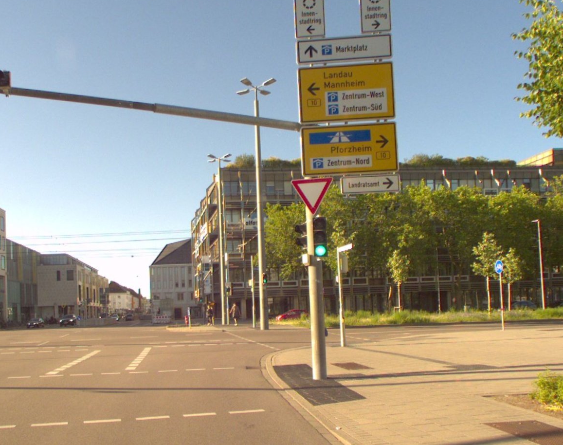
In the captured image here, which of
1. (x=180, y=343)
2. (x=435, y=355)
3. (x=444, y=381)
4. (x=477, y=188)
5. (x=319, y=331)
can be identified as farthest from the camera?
(x=477, y=188)

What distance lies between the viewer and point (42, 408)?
6.36 meters

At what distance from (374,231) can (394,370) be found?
5586 cm

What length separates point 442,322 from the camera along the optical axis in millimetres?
30441

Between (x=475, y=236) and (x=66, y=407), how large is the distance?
60998 mm

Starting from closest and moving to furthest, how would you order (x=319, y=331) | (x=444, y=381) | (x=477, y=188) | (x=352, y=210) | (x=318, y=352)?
(x=444, y=381), (x=318, y=352), (x=319, y=331), (x=352, y=210), (x=477, y=188)

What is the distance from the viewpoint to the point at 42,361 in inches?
496

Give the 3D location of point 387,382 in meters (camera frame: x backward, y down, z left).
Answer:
(-8.79, 2.89, -1.89)

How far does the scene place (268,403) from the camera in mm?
7167

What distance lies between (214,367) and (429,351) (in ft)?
21.2

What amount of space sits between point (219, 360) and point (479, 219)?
53.8 m

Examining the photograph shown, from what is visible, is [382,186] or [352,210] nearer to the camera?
[382,186]

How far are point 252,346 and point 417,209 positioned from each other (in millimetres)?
45676

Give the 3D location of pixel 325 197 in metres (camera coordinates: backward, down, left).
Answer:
(-10.56, -0.47, -0.85)

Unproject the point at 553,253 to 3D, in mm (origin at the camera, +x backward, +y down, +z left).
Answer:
(-64998, 4291, -31907)

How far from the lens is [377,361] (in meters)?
12.4

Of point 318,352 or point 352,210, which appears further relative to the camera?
point 352,210

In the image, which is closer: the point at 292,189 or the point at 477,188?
the point at 292,189

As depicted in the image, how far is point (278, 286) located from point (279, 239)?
1009 cm

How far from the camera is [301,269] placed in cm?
6922

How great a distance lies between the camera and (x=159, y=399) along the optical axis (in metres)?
7.23

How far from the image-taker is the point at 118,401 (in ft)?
23.1

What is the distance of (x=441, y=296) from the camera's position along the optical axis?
62.3m
